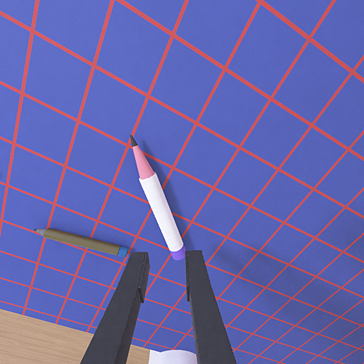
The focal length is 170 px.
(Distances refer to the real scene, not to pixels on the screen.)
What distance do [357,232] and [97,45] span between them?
0.990 feet

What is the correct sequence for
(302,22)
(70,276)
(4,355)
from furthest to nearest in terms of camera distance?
(4,355)
(70,276)
(302,22)

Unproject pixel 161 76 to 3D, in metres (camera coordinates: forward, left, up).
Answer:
(0.128, 0.016, 0.080)

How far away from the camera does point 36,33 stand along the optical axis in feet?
0.39

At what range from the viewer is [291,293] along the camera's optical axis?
21.8 cm

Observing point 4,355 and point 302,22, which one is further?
point 4,355

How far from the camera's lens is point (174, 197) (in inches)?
6.53

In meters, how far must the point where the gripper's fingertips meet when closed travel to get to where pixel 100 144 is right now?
0.11

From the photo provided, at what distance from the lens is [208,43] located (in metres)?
0.12

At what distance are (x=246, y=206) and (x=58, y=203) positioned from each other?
0.19 meters

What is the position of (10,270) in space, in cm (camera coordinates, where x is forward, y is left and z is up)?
(19.9, 20.1, -10.4)

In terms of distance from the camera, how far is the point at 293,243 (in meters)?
0.19

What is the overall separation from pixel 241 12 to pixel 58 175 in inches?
7.64

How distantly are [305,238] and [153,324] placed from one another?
0.23m

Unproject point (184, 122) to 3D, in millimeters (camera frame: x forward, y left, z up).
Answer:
(141, -2, 49)

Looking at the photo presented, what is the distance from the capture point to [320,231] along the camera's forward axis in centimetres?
18.3

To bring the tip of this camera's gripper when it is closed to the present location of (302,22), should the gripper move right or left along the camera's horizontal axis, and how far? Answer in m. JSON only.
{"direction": "right", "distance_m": 0.093}

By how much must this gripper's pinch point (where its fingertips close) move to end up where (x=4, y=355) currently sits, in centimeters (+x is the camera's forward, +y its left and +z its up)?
(142.0, 159.4, -151.7)

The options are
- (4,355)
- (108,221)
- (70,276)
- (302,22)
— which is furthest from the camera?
(4,355)

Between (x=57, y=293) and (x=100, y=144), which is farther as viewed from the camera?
(x=57, y=293)

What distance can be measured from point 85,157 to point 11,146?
0.206 ft

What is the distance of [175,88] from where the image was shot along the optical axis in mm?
132

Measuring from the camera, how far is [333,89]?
0.436ft

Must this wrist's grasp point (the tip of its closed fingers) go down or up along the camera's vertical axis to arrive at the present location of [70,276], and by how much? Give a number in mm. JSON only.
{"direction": "down", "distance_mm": 62}

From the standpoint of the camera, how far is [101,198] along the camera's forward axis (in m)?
0.17

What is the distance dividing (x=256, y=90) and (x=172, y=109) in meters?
0.07

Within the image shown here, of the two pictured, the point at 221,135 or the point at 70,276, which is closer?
the point at 221,135
